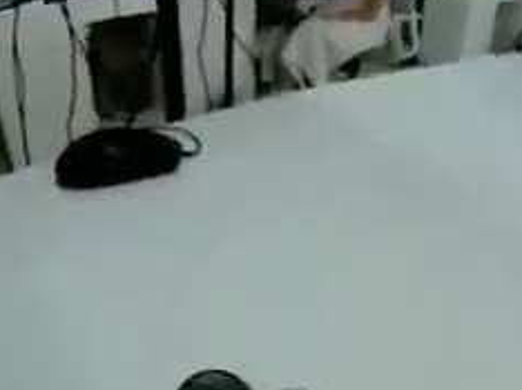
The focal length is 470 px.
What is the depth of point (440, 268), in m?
0.30
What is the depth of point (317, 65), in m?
2.14
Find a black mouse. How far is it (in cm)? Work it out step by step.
Position in the image: (108, 157)
Edge pixels: (56, 165), (179, 145)
Span in pixels = √((179 − 56)² + (165 − 145)²) = 125 px
Real span ≈ 11.2 cm
Depth = focal length × real span ÷ span in pixels = 470 × 11.2 ÷ 125 = 42.1 cm
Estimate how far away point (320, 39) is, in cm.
205.9
